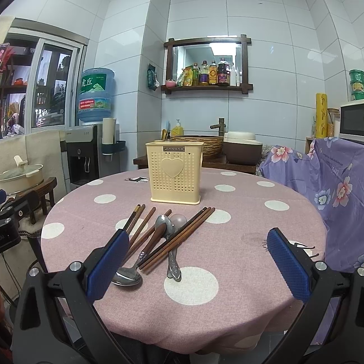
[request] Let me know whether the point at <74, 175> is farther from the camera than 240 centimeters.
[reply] No.
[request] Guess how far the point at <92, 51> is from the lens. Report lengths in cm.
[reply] 102.3 centimeters.
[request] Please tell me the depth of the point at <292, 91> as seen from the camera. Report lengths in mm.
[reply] 1060 millimeters.
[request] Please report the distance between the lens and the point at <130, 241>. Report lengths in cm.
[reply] 28.5 centimeters.
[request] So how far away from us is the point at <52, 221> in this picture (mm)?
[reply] 324 millimeters.
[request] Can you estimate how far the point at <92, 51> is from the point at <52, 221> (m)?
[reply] 1.486 meters.
